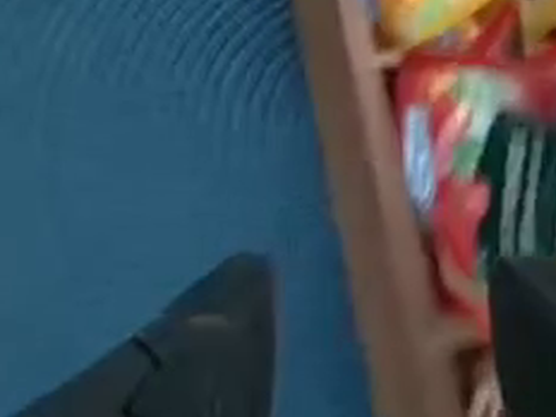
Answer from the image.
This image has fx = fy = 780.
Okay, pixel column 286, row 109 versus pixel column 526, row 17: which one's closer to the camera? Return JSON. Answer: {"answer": "pixel column 526, row 17"}
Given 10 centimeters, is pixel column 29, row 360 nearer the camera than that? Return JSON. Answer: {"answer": false}
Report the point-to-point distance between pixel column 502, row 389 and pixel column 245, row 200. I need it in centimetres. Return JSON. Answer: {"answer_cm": 15.2}
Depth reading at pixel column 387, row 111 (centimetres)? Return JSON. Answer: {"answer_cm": 20.5}
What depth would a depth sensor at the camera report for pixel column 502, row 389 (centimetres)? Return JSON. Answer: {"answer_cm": 10.1}
